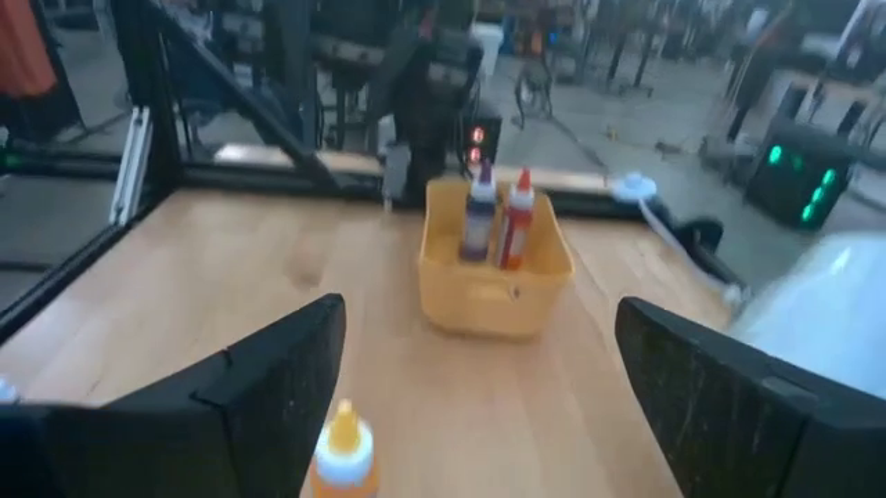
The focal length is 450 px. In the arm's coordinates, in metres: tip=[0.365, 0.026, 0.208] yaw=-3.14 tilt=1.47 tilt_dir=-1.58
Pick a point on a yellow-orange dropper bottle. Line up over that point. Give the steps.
Yellow-orange dropper bottle: at (342, 469)
Spot straight below the gripper: below the image
Error right in the image ~ -0.044 m
Error up in the image ~ 0.047 m
Image right, in the arm's axes = (cos(yaw), sin(yaw)) = (cos(-3.14), sin(-3.14)) = (-1.000, -0.002)
Image up, in the arm's axes = (-sin(yaw), cos(yaw)) = (0.002, -1.000)
Move = error right * image right + error up * image up = -0.044 * (-1.000, -0.002) + 0.047 * (0.002, -1.000) = (0.044, -0.047) m
Target = tip + move = (0.365, 0.026) + (0.044, -0.047) = (0.409, -0.021) m
Distance to move = sqrt(0.044**2 + (-0.047)**2) = 0.064 m
Already lined up (within 0.02 m)? 0.064 >= 0.02, so no
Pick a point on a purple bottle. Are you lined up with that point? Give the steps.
Purple bottle: at (481, 198)
Spot straight below the gripper: below the image
Error right in the image ~ 0.039 m
Error up in the image ~ 0.358 m
Image right, in the arm's axes = (cos(yaw), sin(yaw)) = (cos(-3.14), sin(-3.14)) = (-1.000, -0.002)
Image up, in the arm's axes = (-sin(yaw), cos(yaw)) = (0.002, -1.000)
Move = error right * image right + error up * image up = 0.039 * (-1.000, -0.002) + 0.358 * (0.002, -1.000) = (-0.038, -0.358) m
Target = tip + move = (0.365, 0.026) + (-0.038, -0.358) = (0.327, -0.332) m
Distance to move = sqrt((-0.038)**2 + (-0.358)**2) = 0.360 m
Lined up (within 0.02 m)? 0.360 >= 0.02, so no
